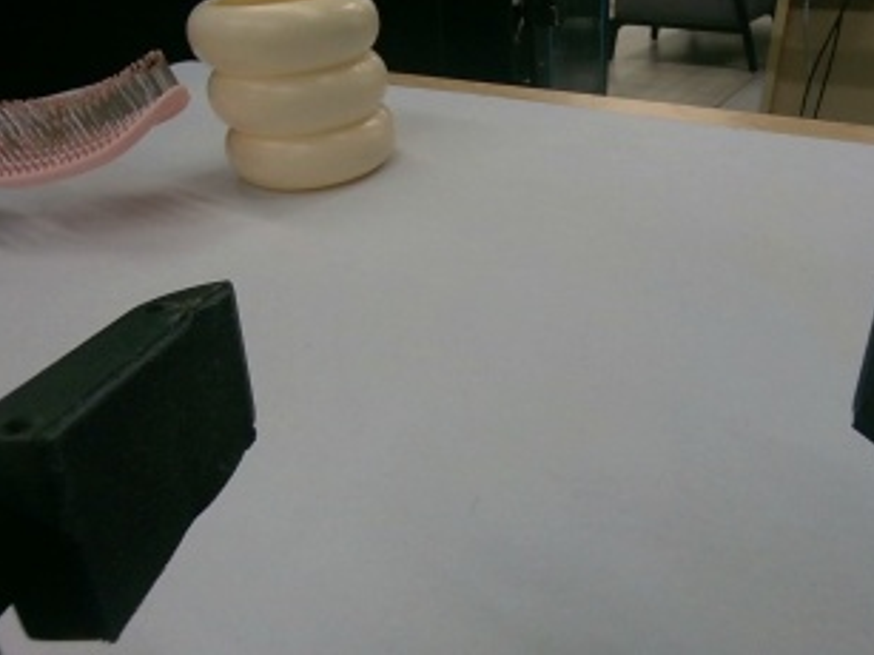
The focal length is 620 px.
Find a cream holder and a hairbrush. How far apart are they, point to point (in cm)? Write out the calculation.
Cream holder: at (294, 86), depth ≈ 32.8 cm
Hairbrush: at (64, 112), depth ≈ 31.4 cm
Difference across the image ≈ 11.5 cm
Depth difference = 32.8 - 31.4 = 1.4 cm
Distance = √(difference across the image² + depth difference²) = √(11.5² + 1.4²) = 11.6 cm
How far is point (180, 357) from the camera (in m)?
0.075
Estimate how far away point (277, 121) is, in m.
0.335
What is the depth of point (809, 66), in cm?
135.0
